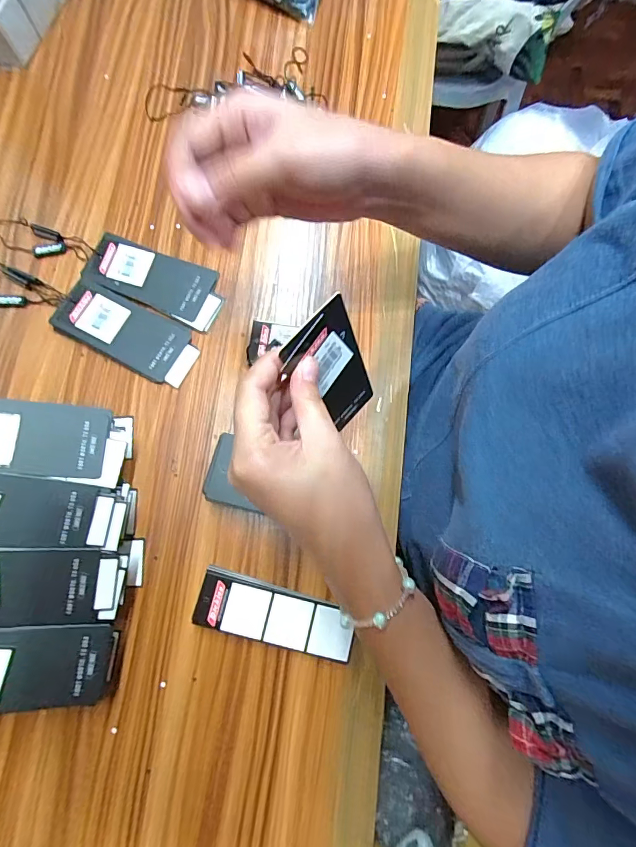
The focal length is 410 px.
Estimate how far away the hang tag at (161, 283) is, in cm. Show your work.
Endpoints: (95, 249), (220, 308)
Actual size ≈ 12.3 cm
Size in the image = √((220 - 95)² + (308 - 249)²) = 138 px
Depth = focal length × actual size / size in the image = 410 × 12.3 / 138 = 36.5 cm
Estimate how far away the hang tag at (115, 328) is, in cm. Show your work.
Endpoints: (62, 301), (192, 367)
Actual size ≈ 12.6 cm
Size in the image = √((192 - 62)² + (367 - 301)²) = 146 px
Depth = focal length × actual size / size in the image = 410 × 12.6 / 146 = 35.4 cm
